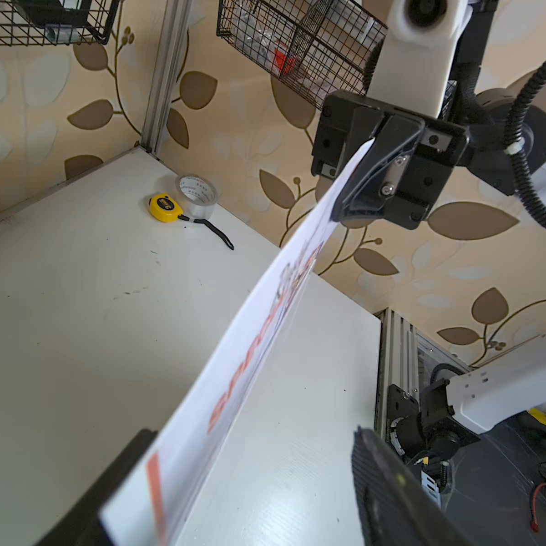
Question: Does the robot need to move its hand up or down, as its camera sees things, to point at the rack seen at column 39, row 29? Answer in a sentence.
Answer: The gripper should go up.

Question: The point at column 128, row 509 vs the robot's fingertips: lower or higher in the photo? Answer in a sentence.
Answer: In the photo, the point at column 128, row 509 appears lower than the robot's fingertips.

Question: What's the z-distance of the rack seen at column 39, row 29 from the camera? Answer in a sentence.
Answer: I'd estimate 0.232 m.

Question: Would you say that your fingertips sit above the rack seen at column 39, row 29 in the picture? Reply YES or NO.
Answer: NO.

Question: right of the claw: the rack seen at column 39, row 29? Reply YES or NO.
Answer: NO

